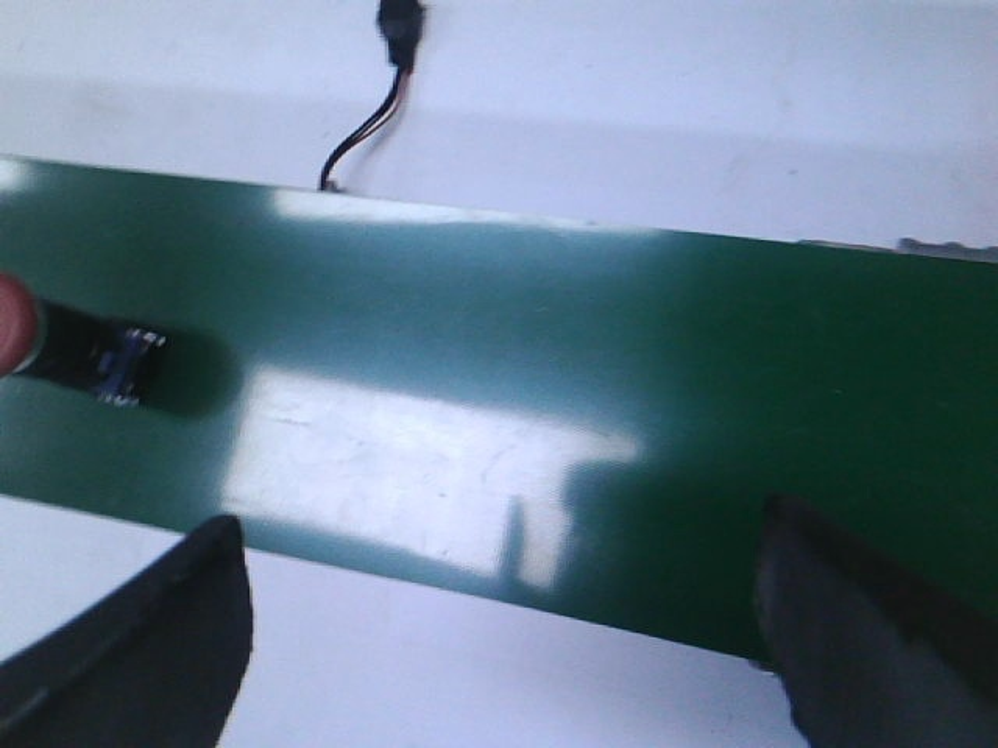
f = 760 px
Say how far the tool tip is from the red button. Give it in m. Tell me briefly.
About 0.202 m from the red button.
